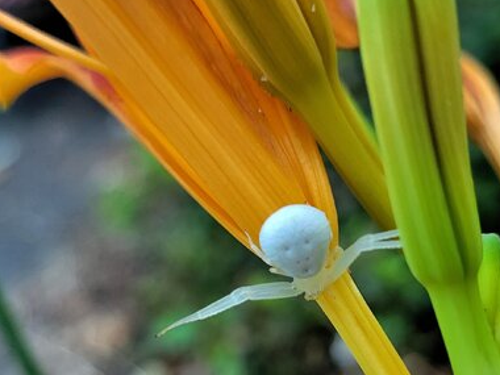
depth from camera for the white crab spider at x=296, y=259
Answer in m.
0.117m.
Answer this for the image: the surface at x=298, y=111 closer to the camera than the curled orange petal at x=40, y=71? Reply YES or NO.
YES.
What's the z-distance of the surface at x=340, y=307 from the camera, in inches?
4.9in.
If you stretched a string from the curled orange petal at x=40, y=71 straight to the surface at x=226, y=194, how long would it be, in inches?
1.3in.
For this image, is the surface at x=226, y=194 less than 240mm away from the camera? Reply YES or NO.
YES.
